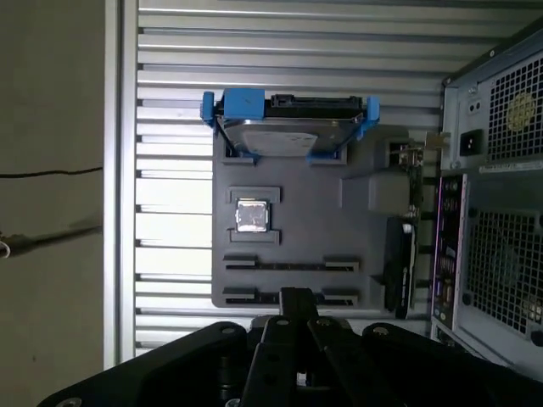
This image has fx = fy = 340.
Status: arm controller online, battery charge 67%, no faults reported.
> Tell which is farther away: point column 68, row 19 or point column 287, row 48.
point column 68, row 19
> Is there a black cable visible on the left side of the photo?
Yes, a thin black cable is visible on the left side.
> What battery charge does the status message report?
67%
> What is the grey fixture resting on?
The grey fixture is resting on a slotted metal table.
> Depth of the hard drive at column 288, row 131 from the viewer, in cm? A rough figure will do. Just the number.
24
> What depth would a depth sensor at the camera report for the grey fixture tray at column 297, row 220, in cm? A rough figure will do. Just the number.
37
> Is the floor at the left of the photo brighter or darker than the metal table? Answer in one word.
Darker
